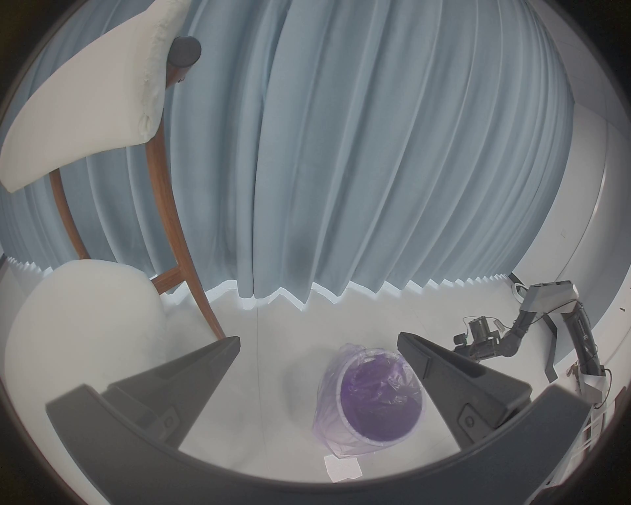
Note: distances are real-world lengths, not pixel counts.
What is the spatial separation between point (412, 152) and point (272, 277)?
0.72 m

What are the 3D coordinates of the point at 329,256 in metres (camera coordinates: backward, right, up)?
(-0.730, 0.059, -0.018)

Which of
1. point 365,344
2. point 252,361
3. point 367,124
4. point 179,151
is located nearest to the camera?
point 179,151

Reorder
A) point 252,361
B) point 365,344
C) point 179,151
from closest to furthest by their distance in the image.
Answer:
point 179,151, point 252,361, point 365,344

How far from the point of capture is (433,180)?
51.8 cm

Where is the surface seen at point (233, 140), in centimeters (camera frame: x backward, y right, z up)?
(-38.1, -21.9, 30.0)

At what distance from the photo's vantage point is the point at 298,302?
74.7cm

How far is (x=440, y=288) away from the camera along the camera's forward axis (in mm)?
1058

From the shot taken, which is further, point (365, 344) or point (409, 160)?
point (365, 344)

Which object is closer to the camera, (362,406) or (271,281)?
(362,406)

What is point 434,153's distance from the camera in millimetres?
477

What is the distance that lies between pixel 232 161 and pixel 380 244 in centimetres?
64.7

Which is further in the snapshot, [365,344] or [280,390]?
[365,344]

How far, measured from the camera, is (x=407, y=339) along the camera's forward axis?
0.266 feet

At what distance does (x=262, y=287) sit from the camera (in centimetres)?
65.7

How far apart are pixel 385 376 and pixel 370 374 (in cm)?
4.3

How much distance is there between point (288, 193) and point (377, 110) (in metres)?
0.38

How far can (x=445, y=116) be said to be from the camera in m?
0.40

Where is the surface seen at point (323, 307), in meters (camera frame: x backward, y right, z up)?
(-0.756, 0.036, -0.250)

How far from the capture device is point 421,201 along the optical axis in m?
0.57

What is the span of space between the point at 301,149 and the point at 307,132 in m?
0.05

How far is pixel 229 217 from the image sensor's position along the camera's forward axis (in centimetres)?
52.9

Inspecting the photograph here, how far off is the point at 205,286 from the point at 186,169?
1.476 feet
